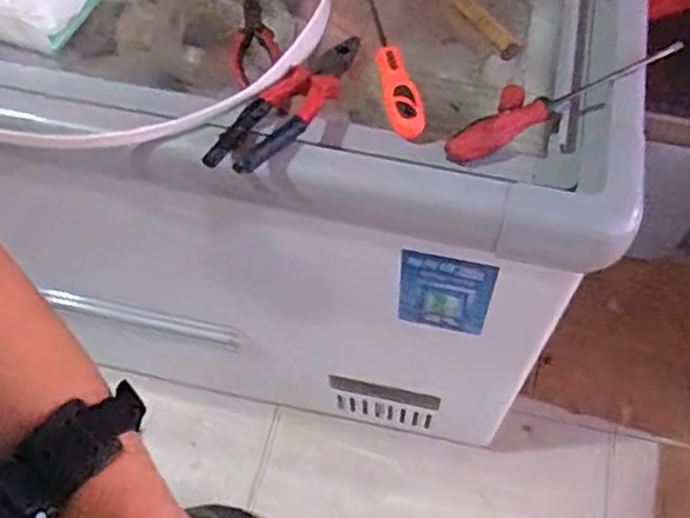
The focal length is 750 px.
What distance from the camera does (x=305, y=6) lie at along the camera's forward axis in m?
0.96

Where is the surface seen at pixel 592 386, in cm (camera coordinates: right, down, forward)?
(45.6, 22.9, 136.8)

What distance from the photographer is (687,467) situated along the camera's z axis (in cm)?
128.7

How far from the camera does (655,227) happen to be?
4.416 feet

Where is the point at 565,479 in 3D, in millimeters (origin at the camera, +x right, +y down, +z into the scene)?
(380, 372, 1295)

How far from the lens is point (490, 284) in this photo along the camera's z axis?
77.0 cm

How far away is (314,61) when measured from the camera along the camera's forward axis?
0.71m

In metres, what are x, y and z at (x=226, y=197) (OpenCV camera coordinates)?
(-0.109, -0.060, 0.712)

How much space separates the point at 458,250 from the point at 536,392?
31.12 inches

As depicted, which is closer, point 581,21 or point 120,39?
point 581,21

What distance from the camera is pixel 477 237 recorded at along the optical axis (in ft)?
2.19

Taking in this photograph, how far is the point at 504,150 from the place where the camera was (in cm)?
67.5

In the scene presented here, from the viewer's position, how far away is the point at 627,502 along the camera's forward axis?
1.28m

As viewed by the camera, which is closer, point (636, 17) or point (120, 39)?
point (636, 17)

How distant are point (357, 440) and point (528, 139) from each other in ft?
2.59

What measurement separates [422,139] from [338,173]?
3.64 inches

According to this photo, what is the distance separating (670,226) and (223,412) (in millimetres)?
867

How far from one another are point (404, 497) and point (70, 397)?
100.5cm

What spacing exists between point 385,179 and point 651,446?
35.79 inches

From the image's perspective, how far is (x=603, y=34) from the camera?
2.640ft

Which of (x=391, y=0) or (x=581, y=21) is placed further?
(x=391, y=0)
